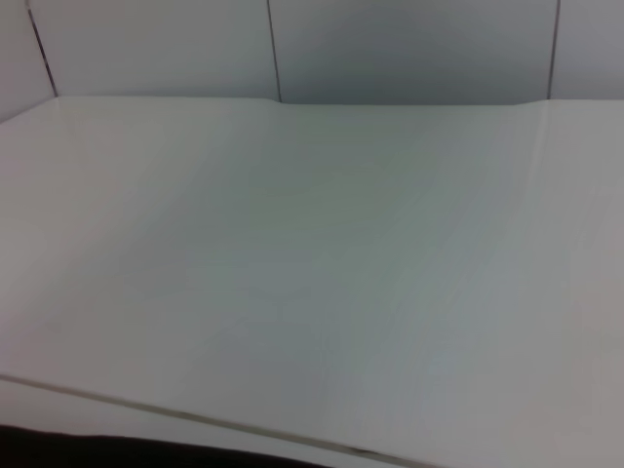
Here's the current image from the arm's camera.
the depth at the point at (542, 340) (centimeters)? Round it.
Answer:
About 39 centimeters.
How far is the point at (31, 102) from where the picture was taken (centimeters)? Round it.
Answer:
About 99 centimeters.
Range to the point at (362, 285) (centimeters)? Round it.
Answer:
About 47 centimeters.
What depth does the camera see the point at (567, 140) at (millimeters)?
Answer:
About 674 millimeters.
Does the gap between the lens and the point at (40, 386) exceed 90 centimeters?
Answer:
Nope.
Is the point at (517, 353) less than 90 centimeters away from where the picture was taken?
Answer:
Yep.
